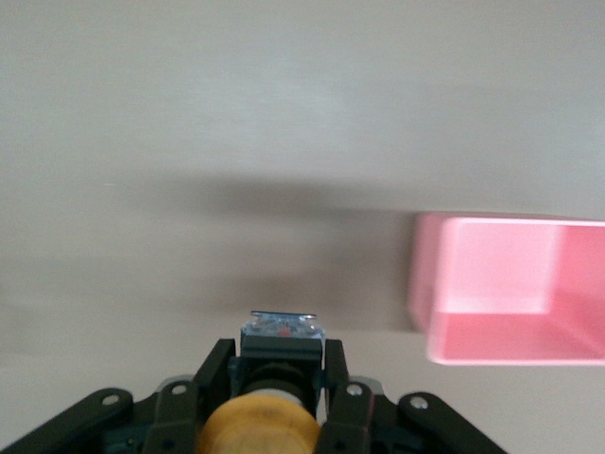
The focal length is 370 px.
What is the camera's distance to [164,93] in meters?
0.282

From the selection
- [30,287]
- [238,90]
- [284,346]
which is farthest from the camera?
[30,287]

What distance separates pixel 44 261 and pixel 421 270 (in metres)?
0.315

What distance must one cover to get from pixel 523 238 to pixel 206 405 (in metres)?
0.307

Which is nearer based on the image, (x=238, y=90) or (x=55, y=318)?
(x=238, y=90)

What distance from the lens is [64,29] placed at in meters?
0.268

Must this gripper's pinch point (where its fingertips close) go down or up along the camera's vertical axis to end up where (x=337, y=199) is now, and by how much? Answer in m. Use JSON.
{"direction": "up", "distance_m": 0.084}

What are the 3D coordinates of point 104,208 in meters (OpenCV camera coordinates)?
(-0.164, -0.016, 0.298)

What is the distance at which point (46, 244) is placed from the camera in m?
0.301

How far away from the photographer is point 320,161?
0.300 metres

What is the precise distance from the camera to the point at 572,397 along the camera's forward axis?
36.5cm

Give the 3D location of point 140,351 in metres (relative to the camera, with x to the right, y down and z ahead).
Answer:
(-0.147, 0.110, 0.326)

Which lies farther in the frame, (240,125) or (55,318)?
(55,318)

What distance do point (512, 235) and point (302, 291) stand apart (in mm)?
192

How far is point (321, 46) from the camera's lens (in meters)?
0.281

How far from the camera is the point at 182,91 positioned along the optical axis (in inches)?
11.12

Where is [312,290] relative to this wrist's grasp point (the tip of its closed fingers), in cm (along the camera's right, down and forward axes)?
(1.7, -0.5, 16.0)

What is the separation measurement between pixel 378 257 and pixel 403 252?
2.2 cm

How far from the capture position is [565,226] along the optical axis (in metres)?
0.308

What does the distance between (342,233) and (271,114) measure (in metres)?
0.114

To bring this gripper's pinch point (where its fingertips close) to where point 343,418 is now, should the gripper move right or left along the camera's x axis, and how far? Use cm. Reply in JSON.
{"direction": "right", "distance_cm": 2.2}

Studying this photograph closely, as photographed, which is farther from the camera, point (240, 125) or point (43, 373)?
point (43, 373)

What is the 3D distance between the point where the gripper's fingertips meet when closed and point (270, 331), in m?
0.016

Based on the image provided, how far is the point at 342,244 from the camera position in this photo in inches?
12.47

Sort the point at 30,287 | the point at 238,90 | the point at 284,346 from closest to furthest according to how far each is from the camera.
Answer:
the point at 284,346 → the point at 238,90 → the point at 30,287

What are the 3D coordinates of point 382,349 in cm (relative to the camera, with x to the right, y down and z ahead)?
(7.2, 11.3, 34.1)

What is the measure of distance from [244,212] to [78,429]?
0.219 m
